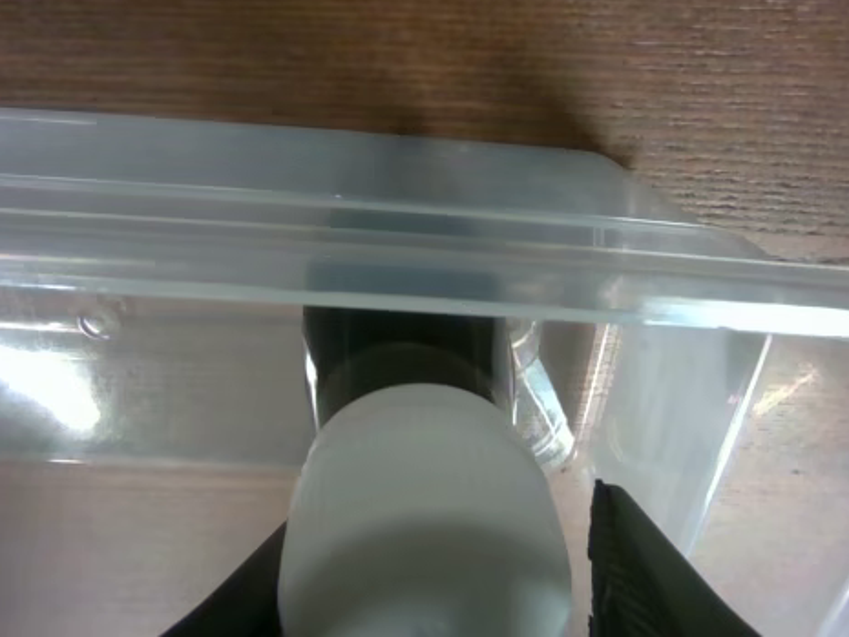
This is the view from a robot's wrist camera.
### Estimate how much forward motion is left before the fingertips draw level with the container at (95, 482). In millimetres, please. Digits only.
87

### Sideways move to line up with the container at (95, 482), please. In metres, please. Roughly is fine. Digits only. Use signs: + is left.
0.12

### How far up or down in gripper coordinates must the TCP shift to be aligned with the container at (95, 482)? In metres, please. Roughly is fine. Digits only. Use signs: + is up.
-0.07

